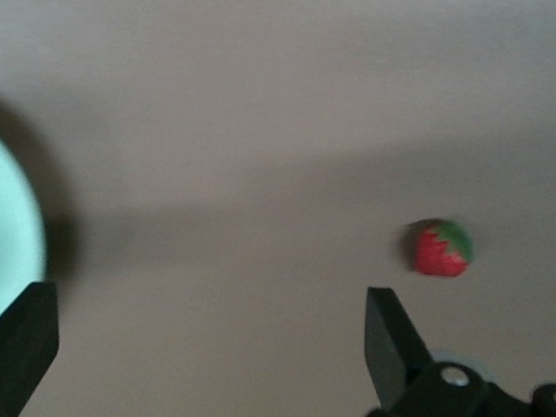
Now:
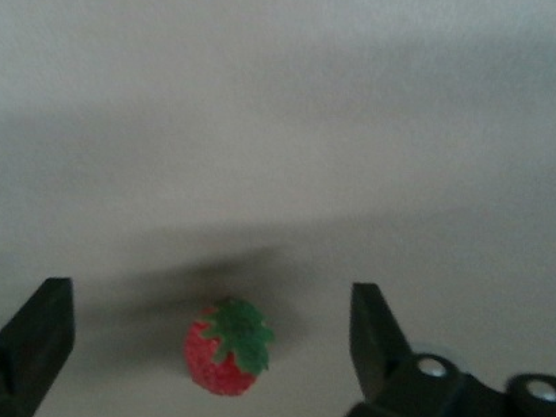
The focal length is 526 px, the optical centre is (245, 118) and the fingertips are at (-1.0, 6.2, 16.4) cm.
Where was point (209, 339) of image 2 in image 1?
[440, 241]
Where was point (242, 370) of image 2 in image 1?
[464, 260]
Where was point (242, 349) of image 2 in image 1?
[463, 248]
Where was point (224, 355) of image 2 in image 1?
[455, 251]
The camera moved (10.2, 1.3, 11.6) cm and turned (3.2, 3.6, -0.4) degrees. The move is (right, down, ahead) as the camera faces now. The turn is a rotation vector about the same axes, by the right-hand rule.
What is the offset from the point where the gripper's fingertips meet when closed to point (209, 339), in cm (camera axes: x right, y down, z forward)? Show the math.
Same point in image 1: (440, 241)
Lens distortion: small
With the camera's turn undone = (440, 241) rotated by (-3.2, -3.6, 0.4) degrees = (405, 271)
Parallax in x = 405 - 209 = 196 px
Pixels from centre = 405 - 245 = 160 px
Depth = (focal length · move right - pixels from centre · move ahead) / parallax = (526 · 10.2 - 160 · 11.6) / 196 = (5365.2 - 1856) / 196 = 3509.2 / 196 = 17.9 cm
Right of the camera = (x - centre x) · depth / focal length = (209 - 245) · 17.9 / 526 = -1.2 cm
Down from the camera = (y - centre y) · depth / focal length = (339 - 118) · 17.9 / 526 = 7.5 cm
Offset = (right, down, depth) - fingertips = (-1.2, 7.5, 17.9) - (-1.0, 6.2, 16.4) = (-0.2, 1.3, 1.5) cm
Between the fingers? maybe
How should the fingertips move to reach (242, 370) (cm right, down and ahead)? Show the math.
Same point in image 1: (464, 260)
Lens distortion: small
With the camera's turn undone = (464, 260) rotated by (-3.2, -3.6, 0.4) degrees = (428, 290)
Parallax in x = 428 - 242 = 186 px
Pixels from centre = 428 - 245 = 183 px
Depth = (focal length · move right - pixels from centre · move ahead) / parallax = (526 · 10.2 - 183 · 11.6) / 186 = (5365.2 - 2122.8) / 186 = 3242.4 / 186 = 17.4 cm
Right of the camera = (x - centre x) · depth / focal length = (242 - 245) · 17.4 / 526 = -0.1 cm
Down from the camera = (y - centre y) · depth / focal length = (370 - 118) · 17.4 / 526 = 8.3 cm
Offset = (right, down, depth) - fingertips = (-0.1, 8.3, 17.4) - (-1.0, 6.2, 16.4) = (0.9, 2.1, 1.0) cm
Between the fingers? no
